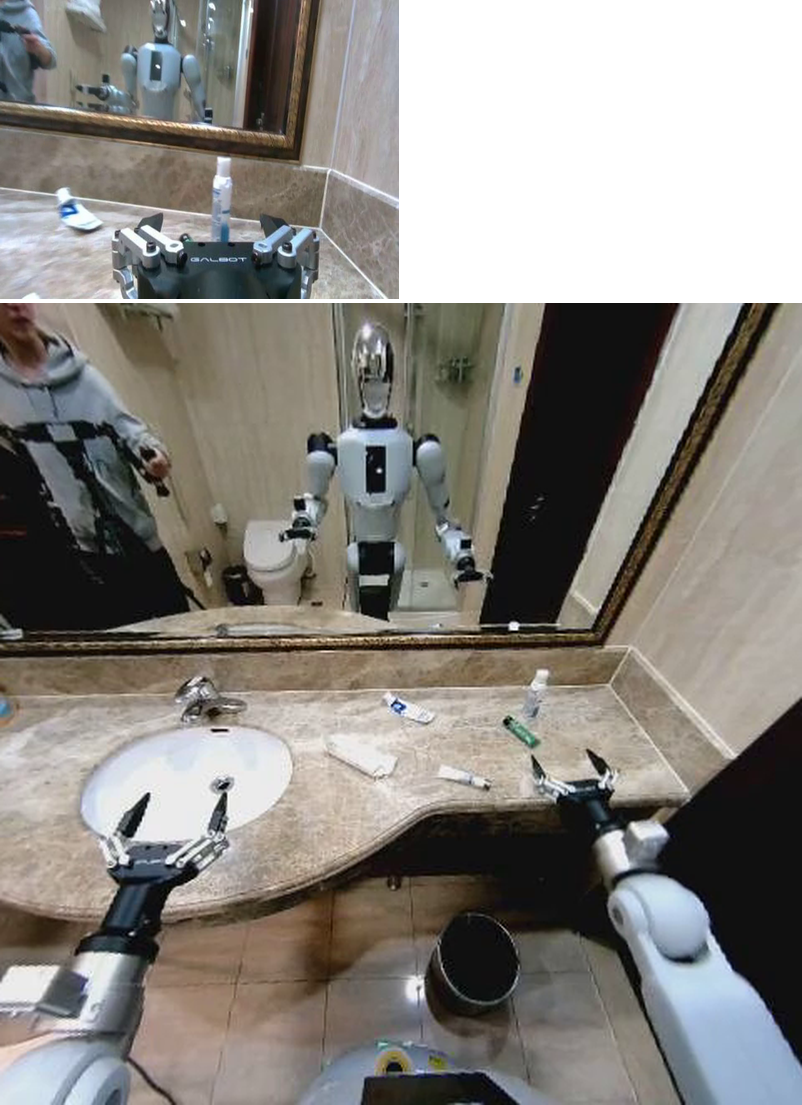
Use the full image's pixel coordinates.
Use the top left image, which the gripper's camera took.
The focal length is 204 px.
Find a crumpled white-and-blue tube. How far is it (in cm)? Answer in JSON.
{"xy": [78, 213], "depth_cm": 46.6}
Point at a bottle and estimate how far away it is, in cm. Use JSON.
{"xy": [219, 198], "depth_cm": 40.2}
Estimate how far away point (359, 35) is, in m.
0.465
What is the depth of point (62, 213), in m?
0.457
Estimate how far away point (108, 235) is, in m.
0.415
